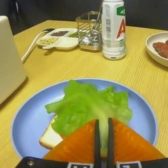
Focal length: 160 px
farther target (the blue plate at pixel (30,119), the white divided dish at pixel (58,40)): white divided dish
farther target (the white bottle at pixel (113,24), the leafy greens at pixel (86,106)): white bottle
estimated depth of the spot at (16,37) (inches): 24
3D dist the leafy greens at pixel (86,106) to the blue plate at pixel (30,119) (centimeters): 11
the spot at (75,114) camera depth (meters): 0.18
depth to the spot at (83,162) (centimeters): 9
